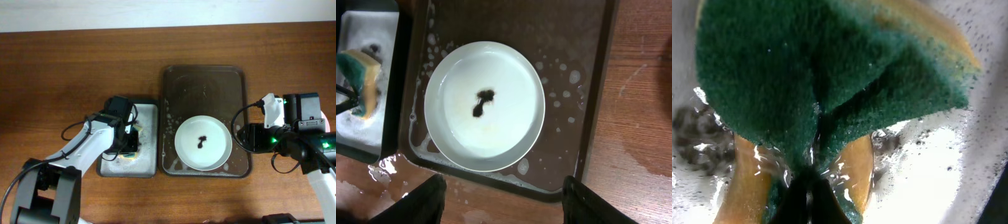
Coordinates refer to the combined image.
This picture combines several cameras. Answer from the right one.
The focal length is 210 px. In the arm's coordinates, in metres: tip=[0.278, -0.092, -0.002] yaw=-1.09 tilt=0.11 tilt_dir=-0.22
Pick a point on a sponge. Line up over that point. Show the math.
Sponge: at (818, 90)
Where the gripper would land: (809, 175)
Offset right in the picture ≈ 0.003 m
Offset up in the picture ≈ 0.044 m
Picture right, in the arm's axes = (cos(yaw), sin(yaw)) = (cos(-1.09), sin(-1.09)) = (0.462, -0.887)
Picture up, in the arm's axes = (-sin(yaw), cos(yaw)) = (0.887, 0.462)
Move = offset right × picture right + offset up × picture up = 0.003 × (0.462, -0.887) + 0.044 × (0.887, 0.462) = (0.040, 0.018) m
Goal = tip + move = (0.278, -0.092) + (0.040, 0.018) = (0.318, -0.074) m
Length of the move = √(0.040² + 0.018²) = 0.044 m
Lined up before the move (within 0.02 m)? 0.044 ≥ 0.02, so no
